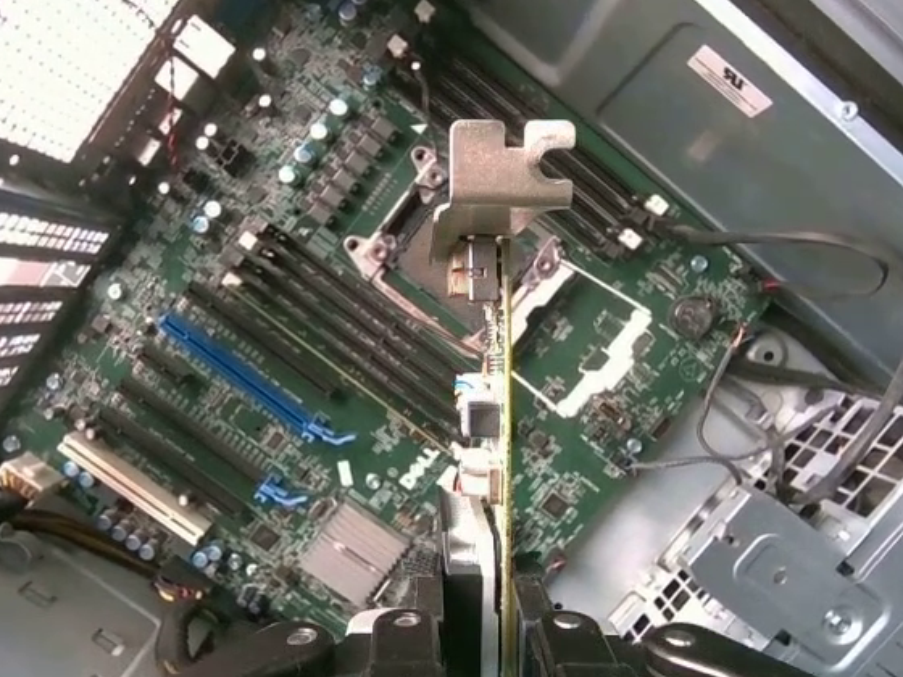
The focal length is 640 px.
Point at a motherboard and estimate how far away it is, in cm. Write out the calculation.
Position in the image: (247, 413)
Opposite edges: (162, 181), (602, 513)
Span in the image = √((602 − 162)² + (513 − 181)²) = 551 px
Real span ≈ 28.4 cm
Distance from the camera = focal length × real span / span in the image = 640 × 28.4 / 551 = 33.0 cm
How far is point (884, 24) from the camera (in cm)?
34.1
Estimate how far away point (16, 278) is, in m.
0.263
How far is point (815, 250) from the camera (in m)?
0.271
